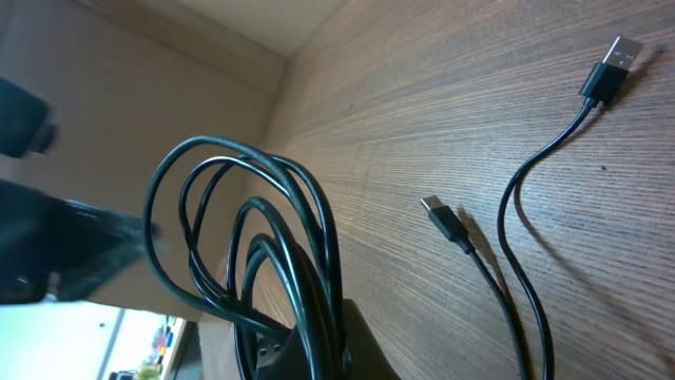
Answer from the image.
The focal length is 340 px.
Prompt: Estimate the distance between the camera and the spot at pixel (606, 215). Roughly is fine.
Response: ~6 in

Prompt: camera to the spot at pixel (227, 92) distance pls
Roughly is fine.
Response: ~36 in

Prompt: From this vantage point, how far off is the spot at pixel (451, 106)? Roughly is fine.
Response: ~11 in

Prompt: What distance separates the spot at pixel (471, 24) from the camera? Roughly is fine.
Response: ~11 in

Prompt: Can you tell how far the spot at pixel (277, 301) is from the camera? Roughly is fine.
Response: ~19 in

Prompt: Which of the spot at pixel (621, 64) and the spot at pixel (132, 26) is at the front, depth-wise?
Response: The spot at pixel (621, 64)

